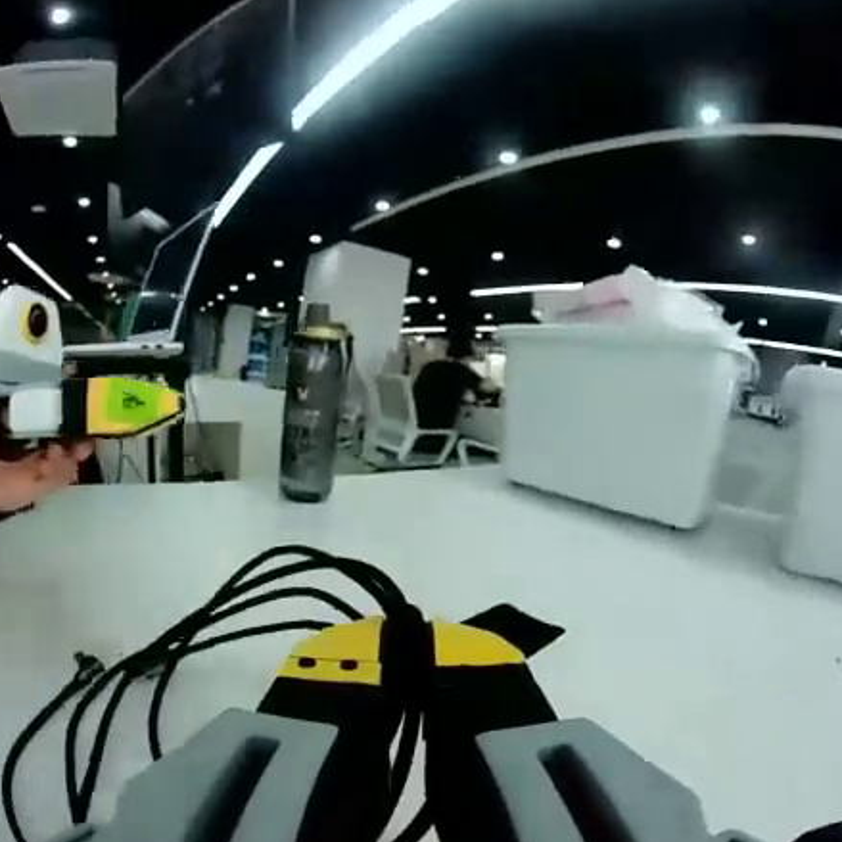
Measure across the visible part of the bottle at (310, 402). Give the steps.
Physical size ≈ 6.5 cm
Edge pixels: (286, 401), (340, 405)
Size in pixels = √((340 − 286)² + (405 − 401)²) = 54 px
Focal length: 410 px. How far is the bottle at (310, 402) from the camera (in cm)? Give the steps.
Depth = focal length × physical size ÷ size in pixels = 410 × 6.5 ÷ 54 = 49.4 cm
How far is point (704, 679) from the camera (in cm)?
17.1
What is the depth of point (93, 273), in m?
4.10
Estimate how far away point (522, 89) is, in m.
1.93
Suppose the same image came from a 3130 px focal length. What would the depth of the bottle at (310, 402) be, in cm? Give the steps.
Depth = focal length × physical size ÷ size in pixels = 3130 × 6.5 ÷ 54 = 376.8 cm
